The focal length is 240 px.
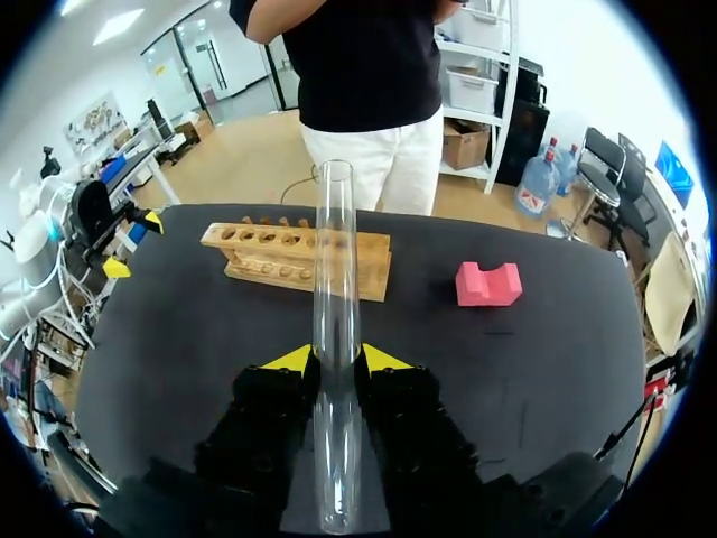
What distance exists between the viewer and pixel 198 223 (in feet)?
1.404

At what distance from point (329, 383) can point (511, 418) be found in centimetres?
24.9

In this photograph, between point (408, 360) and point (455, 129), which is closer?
point (408, 360)

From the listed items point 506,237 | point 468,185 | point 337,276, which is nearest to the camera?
point 337,276

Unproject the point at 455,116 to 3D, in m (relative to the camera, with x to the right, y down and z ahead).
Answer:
(0.630, -0.824, 1.052)

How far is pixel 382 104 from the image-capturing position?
1.336 ft

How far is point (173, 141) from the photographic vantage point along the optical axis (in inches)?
95.47

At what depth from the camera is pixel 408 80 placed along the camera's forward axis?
359mm

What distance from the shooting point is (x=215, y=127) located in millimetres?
3134

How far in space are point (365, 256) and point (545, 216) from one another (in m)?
1.818

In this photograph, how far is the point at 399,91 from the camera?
15.01 inches

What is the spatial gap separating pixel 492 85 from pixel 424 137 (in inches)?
36.63

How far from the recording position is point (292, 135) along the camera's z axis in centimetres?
231.1

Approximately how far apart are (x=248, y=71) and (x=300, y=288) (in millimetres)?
4795

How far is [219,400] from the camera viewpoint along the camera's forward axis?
0.230 metres

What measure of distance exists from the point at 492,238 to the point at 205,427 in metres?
0.493

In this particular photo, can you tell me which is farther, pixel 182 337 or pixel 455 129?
pixel 455 129

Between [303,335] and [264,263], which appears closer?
[303,335]

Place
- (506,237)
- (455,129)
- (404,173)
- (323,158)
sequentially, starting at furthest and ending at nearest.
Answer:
(455,129)
(404,173)
(323,158)
(506,237)

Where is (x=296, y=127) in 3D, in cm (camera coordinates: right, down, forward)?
(-56.6, -158.0, 243.7)

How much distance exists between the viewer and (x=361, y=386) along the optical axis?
9.0 centimetres

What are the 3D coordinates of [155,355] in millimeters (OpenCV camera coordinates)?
(-303, 152, 266)

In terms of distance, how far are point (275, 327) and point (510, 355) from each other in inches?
11.75
